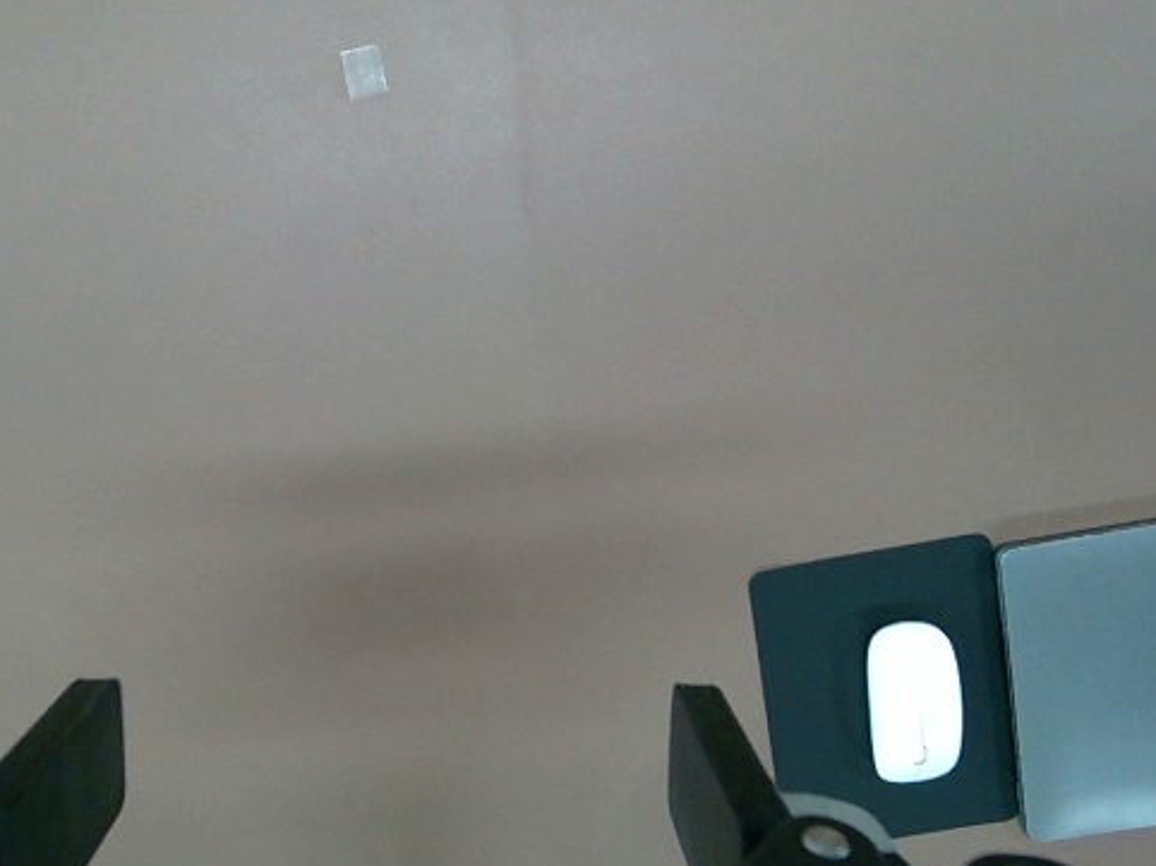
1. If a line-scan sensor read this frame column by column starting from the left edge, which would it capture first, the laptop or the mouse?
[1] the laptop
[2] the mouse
2
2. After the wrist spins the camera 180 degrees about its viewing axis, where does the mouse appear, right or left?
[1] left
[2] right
1
